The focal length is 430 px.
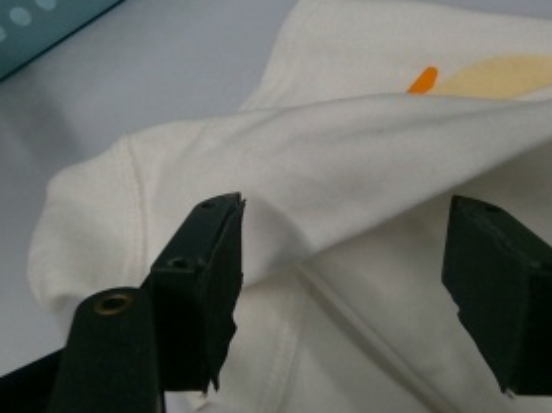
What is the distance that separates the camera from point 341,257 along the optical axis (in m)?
0.13

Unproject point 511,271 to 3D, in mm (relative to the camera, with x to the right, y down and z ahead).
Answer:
(39, 11, 68)

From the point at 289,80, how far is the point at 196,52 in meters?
0.07

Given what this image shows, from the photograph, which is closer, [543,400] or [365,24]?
[543,400]

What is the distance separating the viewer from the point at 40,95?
0.747ft

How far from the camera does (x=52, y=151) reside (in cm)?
20.3

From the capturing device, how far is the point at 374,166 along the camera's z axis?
0.292 feet

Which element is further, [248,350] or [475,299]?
[248,350]

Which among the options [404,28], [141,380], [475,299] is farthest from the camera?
[404,28]

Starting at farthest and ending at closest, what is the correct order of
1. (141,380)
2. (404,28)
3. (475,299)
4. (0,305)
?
(0,305) > (404,28) > (475,299) > (141,380)

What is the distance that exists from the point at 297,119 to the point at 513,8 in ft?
0.41

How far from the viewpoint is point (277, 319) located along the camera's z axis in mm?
126

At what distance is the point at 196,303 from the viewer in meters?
0.07

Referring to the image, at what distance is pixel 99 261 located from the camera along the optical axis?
0.13 metres

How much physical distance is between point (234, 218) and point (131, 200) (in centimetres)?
6.4

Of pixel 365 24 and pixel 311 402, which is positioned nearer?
pixel 311 402

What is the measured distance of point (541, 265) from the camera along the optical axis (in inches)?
2.56

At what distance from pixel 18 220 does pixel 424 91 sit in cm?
17.0

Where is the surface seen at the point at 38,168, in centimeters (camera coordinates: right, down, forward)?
(-10.7, -1.7, 20.0)

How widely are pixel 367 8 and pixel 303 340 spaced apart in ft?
0.37

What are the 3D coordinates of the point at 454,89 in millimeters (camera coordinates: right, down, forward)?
(53, -35, 124)

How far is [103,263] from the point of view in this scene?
0.426 ft

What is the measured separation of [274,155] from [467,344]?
71 mm
